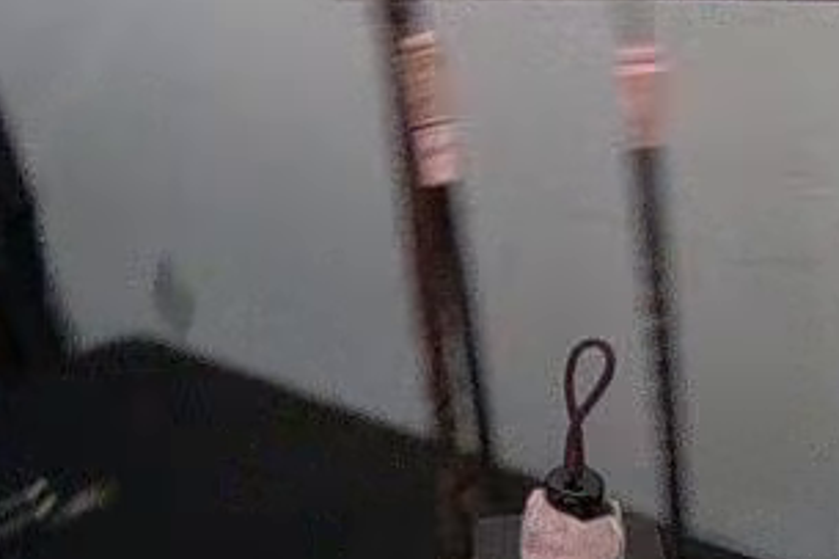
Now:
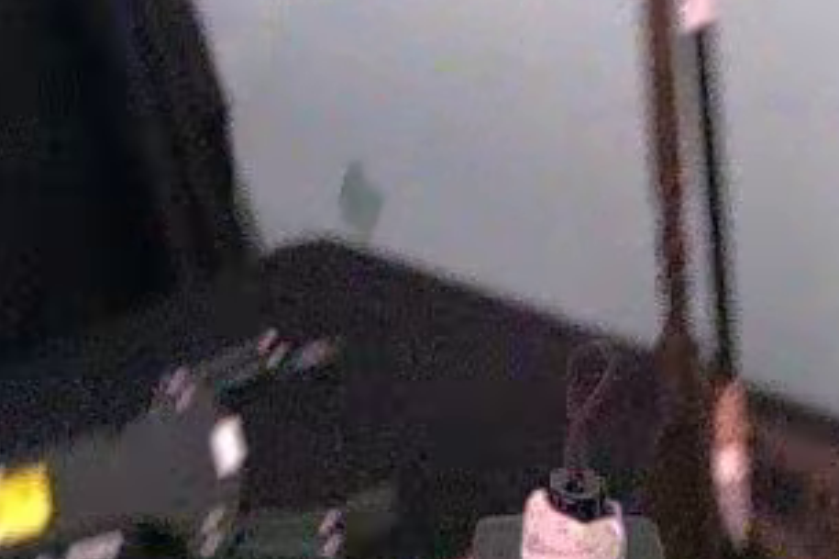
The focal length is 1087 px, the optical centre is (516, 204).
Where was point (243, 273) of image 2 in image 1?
[49, 380]
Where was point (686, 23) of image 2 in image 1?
[432, 177]
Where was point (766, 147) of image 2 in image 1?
[555, 258]
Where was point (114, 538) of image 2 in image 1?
out of view
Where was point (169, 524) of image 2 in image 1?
out of view
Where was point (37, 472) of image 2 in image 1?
out of view
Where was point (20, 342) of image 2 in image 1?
out of view
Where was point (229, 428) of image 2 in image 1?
out of view
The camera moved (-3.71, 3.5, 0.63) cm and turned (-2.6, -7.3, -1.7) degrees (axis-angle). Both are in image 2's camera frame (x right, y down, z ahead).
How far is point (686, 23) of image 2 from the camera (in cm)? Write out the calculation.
In image 1: (432, 177)
Lens distortion: small
With the camera's turn undone = (432, 177) rotated by (2.6, 7.3, 1.7) degrees = (572, 127)
Parallax in x = 572 − 686 = -114 px
Pixels from centre = 572 − 516 = 56 px
Depth = (focal length × move right − pixels from centre × move ahead) / parallax = (1087 × (-3.71) − 56 × 0.63) / (-114) = (-4032.77 − 35.28) / (-114) = -4068.05 / (-114) = 35.7 cm
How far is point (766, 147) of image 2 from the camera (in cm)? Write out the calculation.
In image 1: (555, 258)
Lens distortion: small
With the camera's turn undone = (555, 258) rotated by (2.6, 7.3, 1.7) degrees = (694, 212)
Parallax in x = 694 − 766 = -72 px
Pixels from centre = 694 − 516 = 178 px
Depth = (focal length × move right − pixels from centre × move ahead) / parallax = (1087 × (-3.71) − 178 × 0.63) / (-72) = (-4032.77 − 112.14) / (-72) = -4144.91 / (-72) = 57.6 cm
